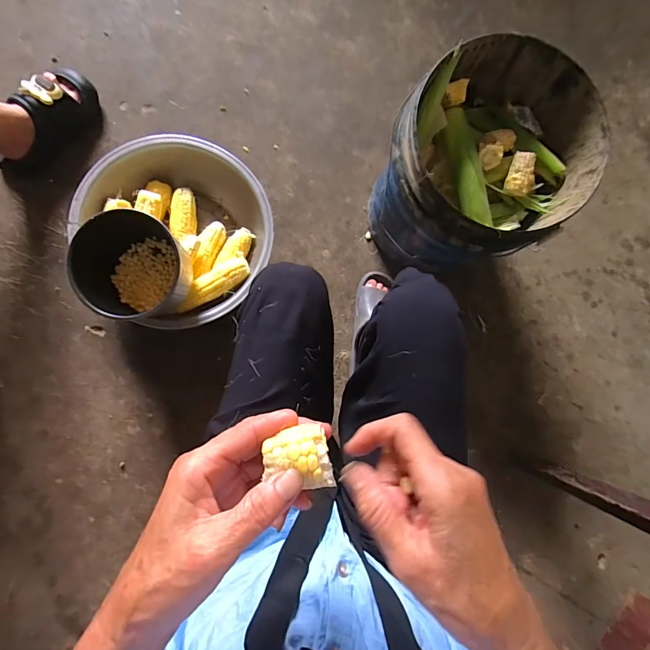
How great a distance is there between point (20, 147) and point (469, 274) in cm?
95.9

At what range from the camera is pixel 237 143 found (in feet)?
2.79

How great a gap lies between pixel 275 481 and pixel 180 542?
5.9cm

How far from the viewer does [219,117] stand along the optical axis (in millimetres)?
848

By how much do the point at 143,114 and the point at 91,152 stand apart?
5.39 inches

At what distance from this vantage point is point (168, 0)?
0.85 metres

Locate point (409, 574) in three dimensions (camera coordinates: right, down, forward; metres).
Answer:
(0.045, 0.134, 0.208)

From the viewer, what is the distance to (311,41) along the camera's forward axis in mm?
883

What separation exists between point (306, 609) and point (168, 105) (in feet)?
3.08

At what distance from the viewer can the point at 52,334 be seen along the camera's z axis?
779mm

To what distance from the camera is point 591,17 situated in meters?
0.97

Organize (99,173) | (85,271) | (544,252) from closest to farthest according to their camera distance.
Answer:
(85,271) < (99,173) < (544,252)

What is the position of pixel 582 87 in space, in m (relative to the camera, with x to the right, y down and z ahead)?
(0.378, -0.349, 0.568)

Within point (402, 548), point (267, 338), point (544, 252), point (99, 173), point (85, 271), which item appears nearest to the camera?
point (402, 548)

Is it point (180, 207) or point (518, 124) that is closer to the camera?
point (518, 124)

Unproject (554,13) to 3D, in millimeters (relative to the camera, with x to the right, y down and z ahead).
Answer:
(573, -779, 967)

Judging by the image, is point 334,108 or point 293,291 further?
point 334,108

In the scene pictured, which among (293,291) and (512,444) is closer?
(293,291)

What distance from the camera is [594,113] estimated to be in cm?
57.1

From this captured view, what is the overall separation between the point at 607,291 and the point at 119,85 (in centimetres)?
120.6

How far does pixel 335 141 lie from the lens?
2.850 feet

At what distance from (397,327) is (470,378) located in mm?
566

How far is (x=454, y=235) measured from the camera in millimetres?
575
